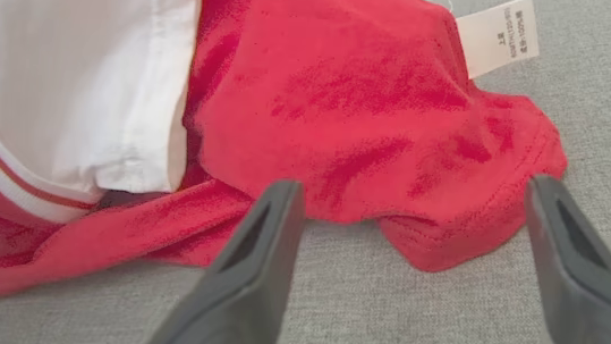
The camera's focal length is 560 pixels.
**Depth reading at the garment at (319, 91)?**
0.210 m

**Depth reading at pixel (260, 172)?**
0.214 m

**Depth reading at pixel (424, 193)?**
0.187 m

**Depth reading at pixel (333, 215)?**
0.209 m

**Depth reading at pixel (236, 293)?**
0.089 m

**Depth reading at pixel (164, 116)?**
0.233 m

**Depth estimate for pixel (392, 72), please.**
0.199 m

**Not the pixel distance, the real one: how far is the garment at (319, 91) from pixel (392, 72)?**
0.029 m

